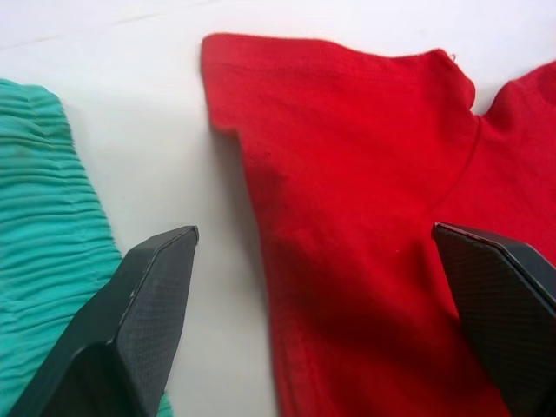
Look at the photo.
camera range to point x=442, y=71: 15.9 centimetres
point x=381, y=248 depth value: 9.5 centimetres
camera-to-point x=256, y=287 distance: 9.8 centimetres
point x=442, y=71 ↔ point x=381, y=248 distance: 10.9 centimetres
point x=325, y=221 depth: 9.4 centimetres
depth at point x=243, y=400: 8.7 centimetres
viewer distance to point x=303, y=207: 9.7 centimetres
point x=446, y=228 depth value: 8.7 centimetres
